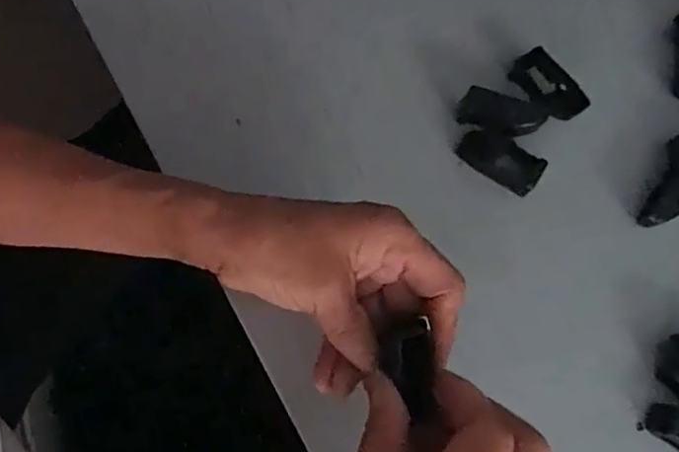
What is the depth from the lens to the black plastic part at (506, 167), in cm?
37.7
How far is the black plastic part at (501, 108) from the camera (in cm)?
37.9
